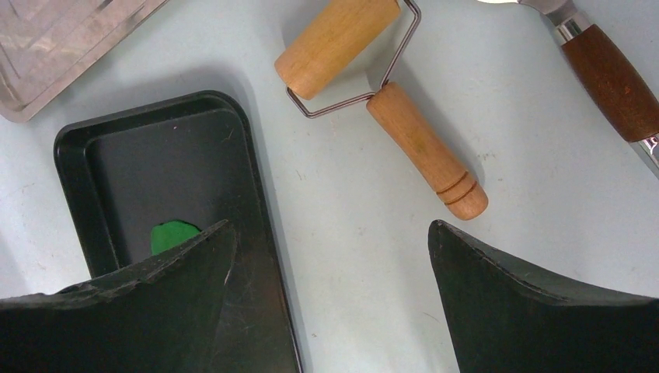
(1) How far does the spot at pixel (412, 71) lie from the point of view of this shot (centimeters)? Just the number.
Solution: 25.7
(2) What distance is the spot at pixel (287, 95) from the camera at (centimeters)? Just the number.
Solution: 29.0
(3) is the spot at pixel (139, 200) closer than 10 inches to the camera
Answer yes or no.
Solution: No
